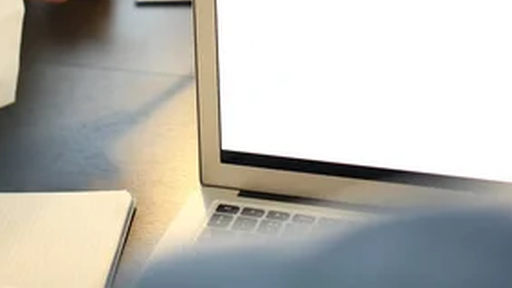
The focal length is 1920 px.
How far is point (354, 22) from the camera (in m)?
1.36
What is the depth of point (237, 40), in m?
1.40
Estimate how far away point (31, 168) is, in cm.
148.3
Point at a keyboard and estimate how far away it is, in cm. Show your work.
Location: (264, 224)
Endpoints: (206, 224), (354, 218)
Size in pixels = sqrt((354 - 206)**2 + (224 - 218)**2) = 148 px
Physical size ~ 10.7 cm
Distance = focal length * physical size / size in pixels = 1920 * 10.7 / 148 = 138.8 cm
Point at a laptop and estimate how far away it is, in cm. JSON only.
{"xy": [393, 63], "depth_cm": 136.1}
